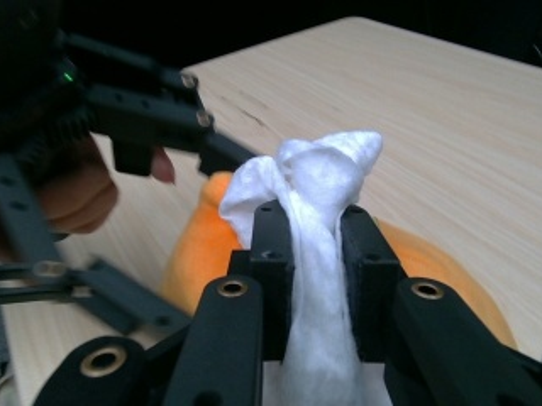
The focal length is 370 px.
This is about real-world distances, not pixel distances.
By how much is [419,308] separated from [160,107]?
13.1cm

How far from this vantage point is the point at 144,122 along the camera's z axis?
0.15 metres

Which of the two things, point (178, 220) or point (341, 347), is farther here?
point (178, 220)

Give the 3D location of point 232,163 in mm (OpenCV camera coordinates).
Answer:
(-16, -17, 153)

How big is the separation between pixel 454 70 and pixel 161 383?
0.51 metres

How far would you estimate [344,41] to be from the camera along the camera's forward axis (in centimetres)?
55.9

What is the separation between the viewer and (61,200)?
16.5 centimetres

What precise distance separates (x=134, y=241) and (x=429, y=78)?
0.39 meters

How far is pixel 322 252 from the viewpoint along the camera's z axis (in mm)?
87

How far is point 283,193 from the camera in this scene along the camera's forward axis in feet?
0.32

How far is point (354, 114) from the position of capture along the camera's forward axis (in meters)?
0.40

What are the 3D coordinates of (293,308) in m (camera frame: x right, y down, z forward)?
(0.005, 0.023, 0.081)

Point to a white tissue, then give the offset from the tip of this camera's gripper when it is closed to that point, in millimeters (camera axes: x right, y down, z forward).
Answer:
[317, 195], offset (3, -8, -16)

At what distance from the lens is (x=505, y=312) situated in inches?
8.51

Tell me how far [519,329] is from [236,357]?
0.724 feet

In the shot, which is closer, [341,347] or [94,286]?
[341,347]

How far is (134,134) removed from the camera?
0.15 metres

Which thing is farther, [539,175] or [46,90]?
[539,175]
